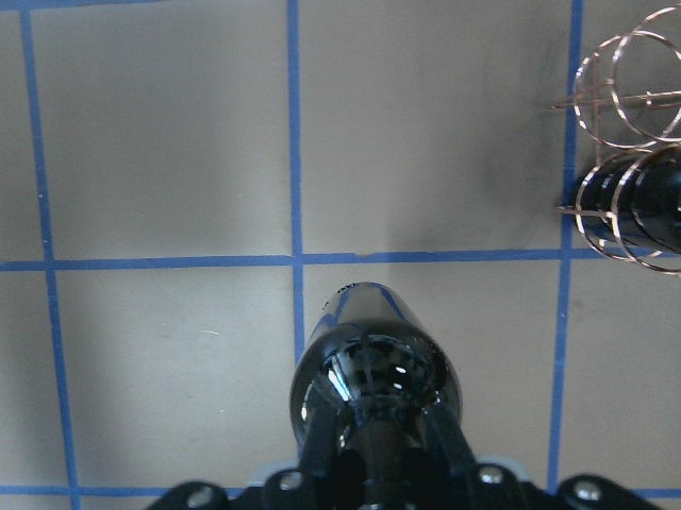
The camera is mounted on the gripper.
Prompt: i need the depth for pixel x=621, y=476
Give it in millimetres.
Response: 477 millimetres from the camera.

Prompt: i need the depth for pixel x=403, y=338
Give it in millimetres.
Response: 195 millimetres from the camera.

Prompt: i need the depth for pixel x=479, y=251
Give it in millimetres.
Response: 453 millimetres from the camera.

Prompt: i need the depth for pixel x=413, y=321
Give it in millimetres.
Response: 236 millimetres from the camera.

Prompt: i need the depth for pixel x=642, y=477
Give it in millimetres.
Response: 476 millimetres from the camera.

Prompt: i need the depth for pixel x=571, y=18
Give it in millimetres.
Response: 419 millimetres from the camera.

